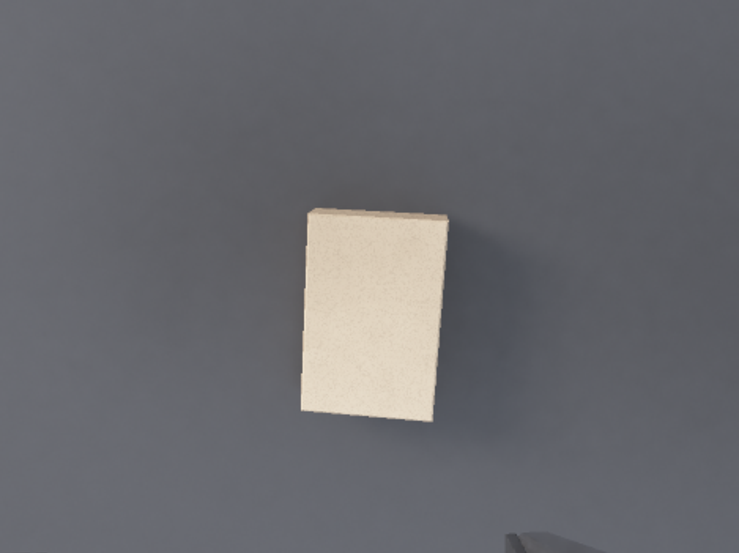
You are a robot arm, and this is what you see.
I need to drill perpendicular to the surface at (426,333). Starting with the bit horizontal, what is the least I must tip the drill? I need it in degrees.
90 deg
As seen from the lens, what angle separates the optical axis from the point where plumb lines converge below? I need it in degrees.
11 deg
